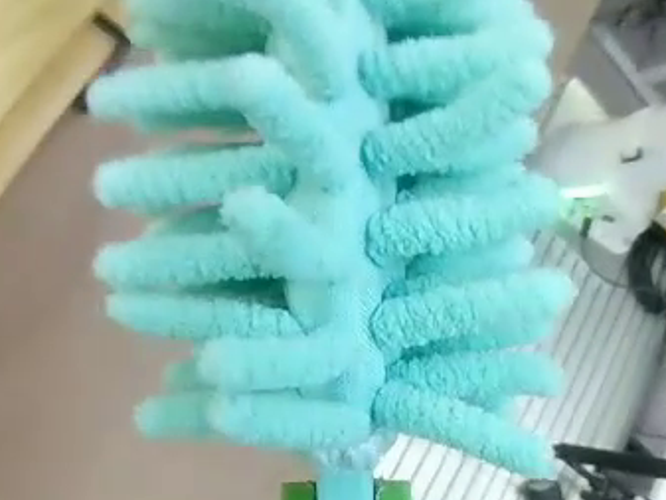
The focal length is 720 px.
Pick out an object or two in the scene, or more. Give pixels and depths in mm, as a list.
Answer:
- fluffy teal chenille duster (334, 159): 104 mm

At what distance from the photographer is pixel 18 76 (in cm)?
46.1

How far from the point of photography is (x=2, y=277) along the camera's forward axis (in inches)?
23.94

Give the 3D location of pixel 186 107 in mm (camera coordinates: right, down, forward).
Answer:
(-23, -23, 110)

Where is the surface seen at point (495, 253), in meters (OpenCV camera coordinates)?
(0.026, 0.000, 0.115)

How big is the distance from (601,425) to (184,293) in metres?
1.070

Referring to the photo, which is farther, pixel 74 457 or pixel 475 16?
pixel 74 457

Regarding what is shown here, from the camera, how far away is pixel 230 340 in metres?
0.109

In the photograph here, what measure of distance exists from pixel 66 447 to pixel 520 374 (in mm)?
599

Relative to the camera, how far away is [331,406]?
112 millimetres

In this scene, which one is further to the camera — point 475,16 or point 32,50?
point 32,50

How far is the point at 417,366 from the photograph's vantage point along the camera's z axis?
117 mm

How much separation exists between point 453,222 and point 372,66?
0.027 meters

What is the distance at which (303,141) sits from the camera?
10.1cm

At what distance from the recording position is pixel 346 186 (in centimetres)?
10.7

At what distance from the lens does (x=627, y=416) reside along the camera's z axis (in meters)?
1.083

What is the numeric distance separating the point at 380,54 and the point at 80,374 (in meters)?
0.600

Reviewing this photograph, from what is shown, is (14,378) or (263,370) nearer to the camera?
(263,370)
